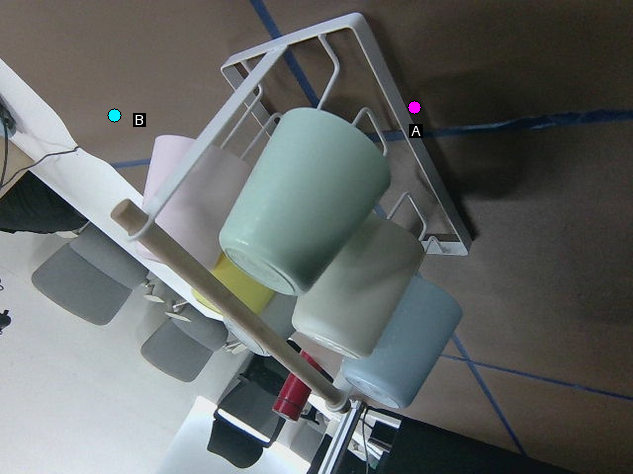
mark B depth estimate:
52 centimetres
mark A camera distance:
32 centimetres
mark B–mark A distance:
36 centimetres
